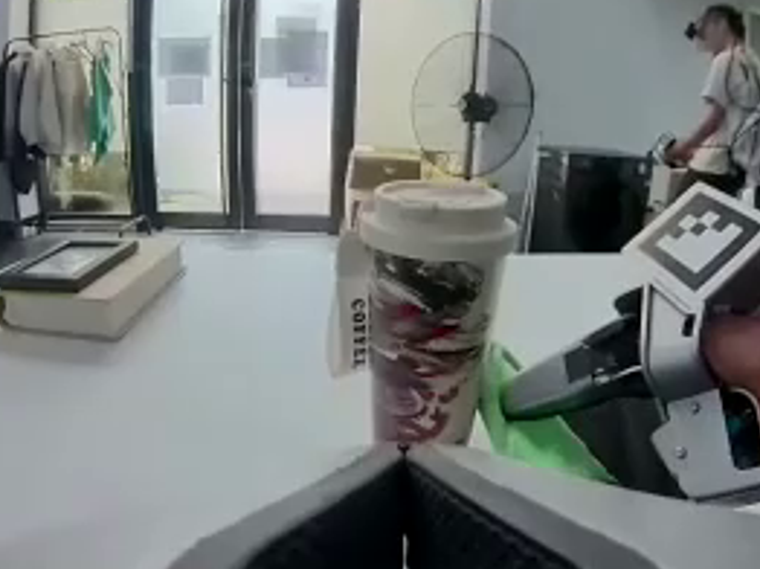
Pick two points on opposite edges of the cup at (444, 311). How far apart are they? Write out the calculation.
Real size ≈ 6.9 cm
Edge pixels: (368, 316), (493, 309)
Apparent size = √((493 − 368)² + (316 − 309)²) = 125 px
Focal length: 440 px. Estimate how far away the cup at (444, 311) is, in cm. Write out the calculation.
Distance from the camera = focal length × real size / apparent size = 440 × 6.9 / 125 = 24.3 cm
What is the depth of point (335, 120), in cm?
325.6
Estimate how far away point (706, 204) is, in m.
0.22
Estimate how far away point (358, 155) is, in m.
2.92
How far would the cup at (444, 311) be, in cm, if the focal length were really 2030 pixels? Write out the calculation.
Distance from the camera = focal length × real size / apparent size = 2030 × 6.9 / 125 = 112.1 cm
